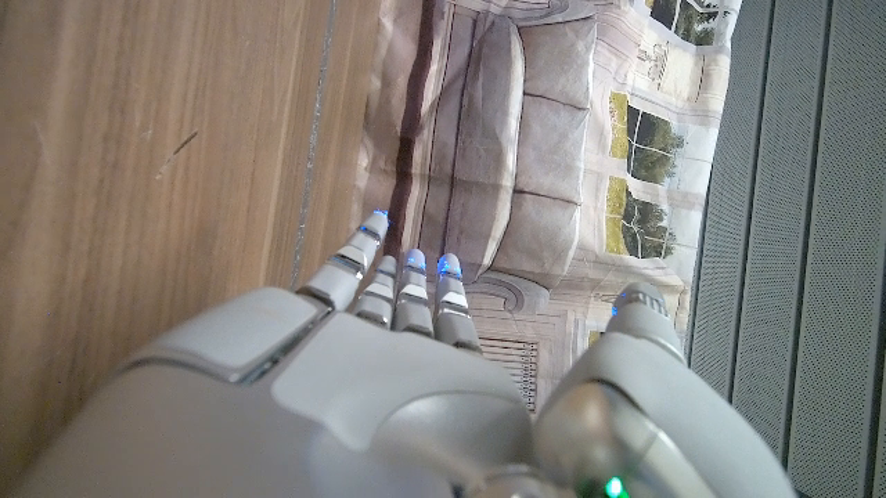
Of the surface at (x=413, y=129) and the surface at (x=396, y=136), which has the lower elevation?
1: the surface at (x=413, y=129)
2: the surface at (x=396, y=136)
2
